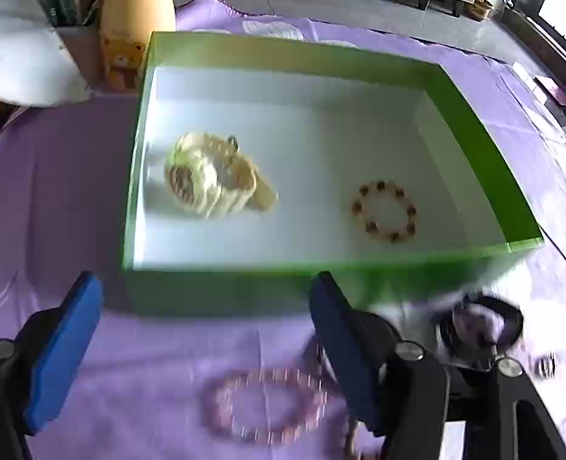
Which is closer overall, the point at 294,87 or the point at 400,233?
the point at 400,233

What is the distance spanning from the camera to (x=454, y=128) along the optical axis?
315 millimetres

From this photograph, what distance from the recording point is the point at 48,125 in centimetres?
26.1

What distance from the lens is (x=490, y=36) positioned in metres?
1.973

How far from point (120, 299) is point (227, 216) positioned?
0.306ft

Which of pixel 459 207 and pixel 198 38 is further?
pixel 459 207

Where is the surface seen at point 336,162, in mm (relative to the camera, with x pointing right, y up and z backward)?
(46, 56, -314)

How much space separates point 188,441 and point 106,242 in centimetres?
13.6

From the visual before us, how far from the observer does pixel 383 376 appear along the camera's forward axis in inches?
3.16

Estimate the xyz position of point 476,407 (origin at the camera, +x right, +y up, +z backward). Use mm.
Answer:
(49, -44, -76)

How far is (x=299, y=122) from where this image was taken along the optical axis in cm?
32.9

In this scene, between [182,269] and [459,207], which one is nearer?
[182,269]

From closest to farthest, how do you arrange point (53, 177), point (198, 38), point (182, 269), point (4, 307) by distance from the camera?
point (182, 269)
point (4, 307)
point (53, 177)
point (198, 38)

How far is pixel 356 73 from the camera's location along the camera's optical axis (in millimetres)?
320

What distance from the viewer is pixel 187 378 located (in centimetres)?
19.7

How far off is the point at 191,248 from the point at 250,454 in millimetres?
136

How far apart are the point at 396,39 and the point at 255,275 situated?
1.594 ft

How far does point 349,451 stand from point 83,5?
0.414m

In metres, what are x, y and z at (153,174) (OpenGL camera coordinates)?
(-0.095, 0.041, -0.262)

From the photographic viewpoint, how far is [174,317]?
0.688 feet

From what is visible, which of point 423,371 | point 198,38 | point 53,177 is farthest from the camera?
point 198,38

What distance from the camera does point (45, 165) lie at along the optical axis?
0.241 m

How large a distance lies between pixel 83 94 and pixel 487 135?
1.108 feet
